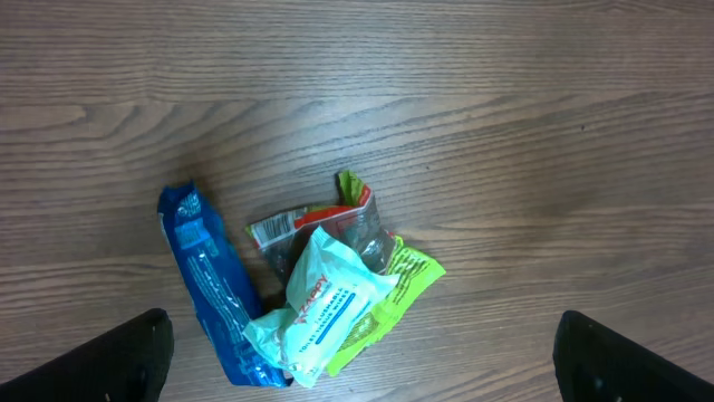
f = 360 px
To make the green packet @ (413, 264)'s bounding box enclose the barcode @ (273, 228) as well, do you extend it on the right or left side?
left
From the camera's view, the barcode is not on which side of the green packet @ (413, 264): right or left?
right
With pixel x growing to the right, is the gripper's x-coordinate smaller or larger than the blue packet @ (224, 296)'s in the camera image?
larger
